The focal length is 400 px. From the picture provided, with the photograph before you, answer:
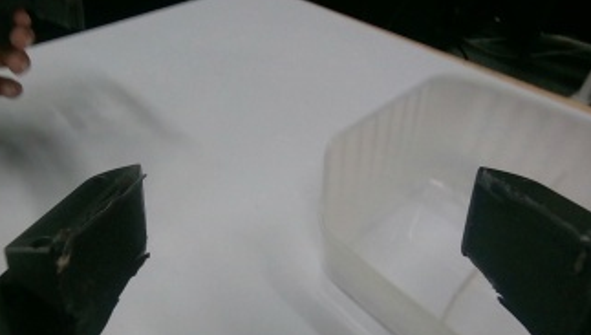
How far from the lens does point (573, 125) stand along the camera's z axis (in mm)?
242

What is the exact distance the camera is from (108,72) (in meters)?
0.459

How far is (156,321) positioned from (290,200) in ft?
0.424

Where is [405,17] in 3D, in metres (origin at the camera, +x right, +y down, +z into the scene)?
(0.448, -0.617, 1.674)

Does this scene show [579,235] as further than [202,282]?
No

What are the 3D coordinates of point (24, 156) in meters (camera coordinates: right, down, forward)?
(-0.246, -0.010, 0.342)

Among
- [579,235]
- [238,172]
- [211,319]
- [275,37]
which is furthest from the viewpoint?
[275,37]

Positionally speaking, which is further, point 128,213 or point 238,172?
point 238,172

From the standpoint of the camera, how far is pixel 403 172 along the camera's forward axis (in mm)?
296

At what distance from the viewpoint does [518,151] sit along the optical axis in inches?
10.62

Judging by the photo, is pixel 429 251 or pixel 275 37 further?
pixel 275 37

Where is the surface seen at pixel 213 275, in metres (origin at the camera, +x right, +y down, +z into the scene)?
(-0.055, 0.071, 0.259)

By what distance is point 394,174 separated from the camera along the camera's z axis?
0.288 metres

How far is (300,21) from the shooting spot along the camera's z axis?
56.9 cm

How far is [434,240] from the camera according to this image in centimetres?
28.4

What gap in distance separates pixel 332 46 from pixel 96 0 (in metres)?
0.795

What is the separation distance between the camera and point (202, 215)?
0.974 feet

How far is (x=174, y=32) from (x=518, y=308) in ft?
1.817

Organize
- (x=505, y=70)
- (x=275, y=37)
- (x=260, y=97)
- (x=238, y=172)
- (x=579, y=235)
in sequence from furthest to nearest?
(x=505, y=70) → (x=275, y=37) → (x=260, y=97) → (x=238, y=172) → (x=579, y=235)

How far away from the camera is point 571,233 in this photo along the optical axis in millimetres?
69

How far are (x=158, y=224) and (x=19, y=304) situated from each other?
23.7cm

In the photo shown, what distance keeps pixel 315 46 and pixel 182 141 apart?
23.6 cm

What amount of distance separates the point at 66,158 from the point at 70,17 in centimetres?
13.0
